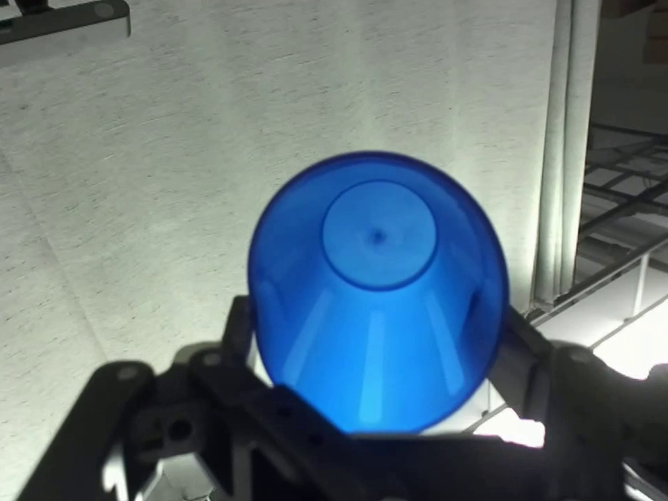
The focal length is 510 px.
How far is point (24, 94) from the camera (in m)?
0.88
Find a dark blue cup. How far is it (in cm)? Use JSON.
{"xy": [378, 299], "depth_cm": 16.2}
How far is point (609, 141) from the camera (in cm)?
283.6
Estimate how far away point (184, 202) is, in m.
1.13
